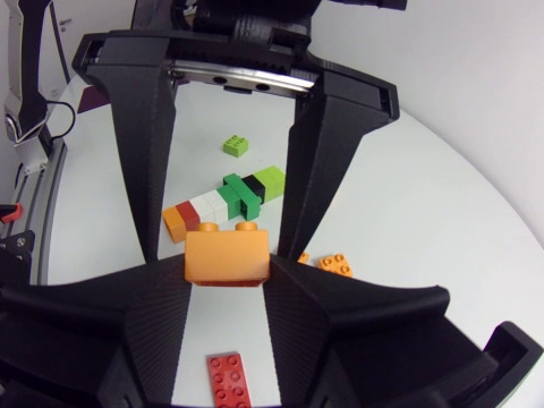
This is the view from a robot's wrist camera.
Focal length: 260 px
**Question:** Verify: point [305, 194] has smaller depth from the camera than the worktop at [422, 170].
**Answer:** Yes

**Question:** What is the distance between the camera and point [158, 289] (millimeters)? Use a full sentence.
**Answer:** In camera coordinates, point [158, 289] has a depth of 61 millimeters.

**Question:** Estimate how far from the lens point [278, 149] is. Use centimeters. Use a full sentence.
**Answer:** Point [278, 149] is at a depth of 45.5 centimeters.

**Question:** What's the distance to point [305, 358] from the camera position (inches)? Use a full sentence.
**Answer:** The z-distance from the camera to point [305, 358] is 2.1 inches.

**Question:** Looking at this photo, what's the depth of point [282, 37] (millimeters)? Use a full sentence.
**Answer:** Point [282, 37] lies at roughly 88 millimeters from the camera.

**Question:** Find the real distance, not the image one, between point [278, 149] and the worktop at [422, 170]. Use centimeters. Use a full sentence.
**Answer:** The estimated distance from the worktop at [422, 170] to point [278, 149] is 29.9 centimeters.

